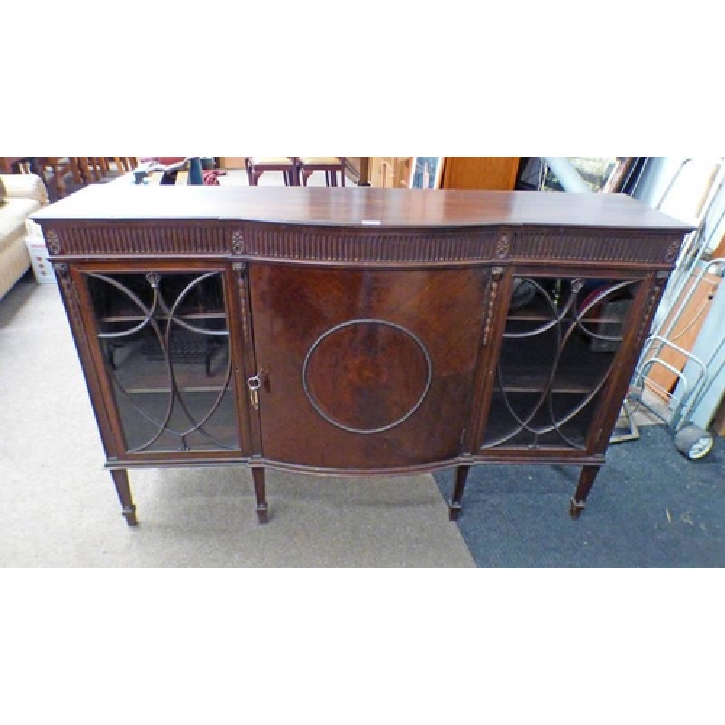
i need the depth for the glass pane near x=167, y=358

1.73 metres

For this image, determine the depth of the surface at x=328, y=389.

1.74 metres

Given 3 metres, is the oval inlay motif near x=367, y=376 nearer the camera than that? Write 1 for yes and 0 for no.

1

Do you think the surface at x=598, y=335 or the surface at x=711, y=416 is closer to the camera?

the surface at x=598, y=335

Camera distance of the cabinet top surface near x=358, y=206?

1.69 metres

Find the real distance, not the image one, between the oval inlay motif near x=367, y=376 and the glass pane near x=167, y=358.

0.55 metres

